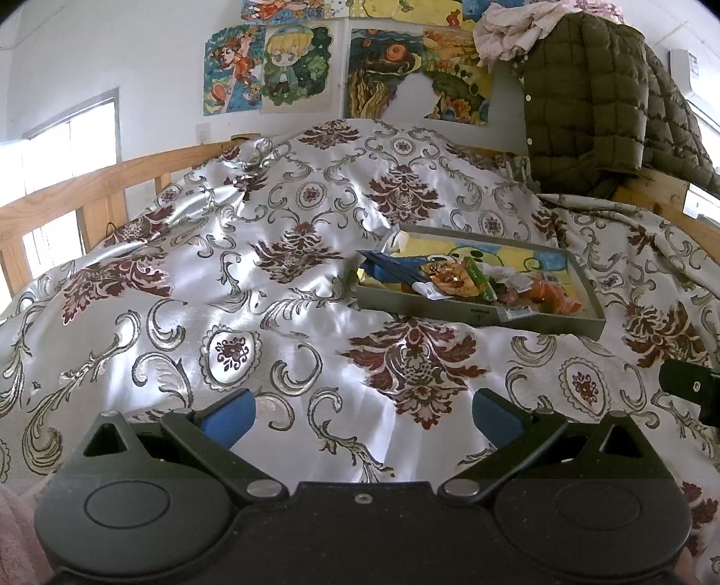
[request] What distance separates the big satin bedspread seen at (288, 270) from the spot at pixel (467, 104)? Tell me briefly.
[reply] 98 cm
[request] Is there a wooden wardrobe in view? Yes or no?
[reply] no
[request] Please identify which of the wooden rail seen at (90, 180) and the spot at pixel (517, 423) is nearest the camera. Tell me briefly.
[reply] The spot at pixel (517, 423), I think.
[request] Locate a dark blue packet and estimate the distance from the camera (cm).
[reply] (392, 266), 47 cm
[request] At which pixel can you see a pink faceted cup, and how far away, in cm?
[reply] I don't see any pink faceted cup in this image.
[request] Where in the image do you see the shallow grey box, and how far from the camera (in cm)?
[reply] (558, 322), 37 cm
